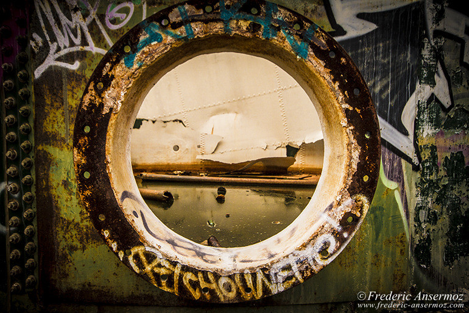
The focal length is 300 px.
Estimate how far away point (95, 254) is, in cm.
136.0
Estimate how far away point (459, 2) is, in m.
1.331
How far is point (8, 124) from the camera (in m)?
1.306
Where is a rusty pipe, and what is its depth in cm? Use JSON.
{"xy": [231, 180], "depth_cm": 303.3}
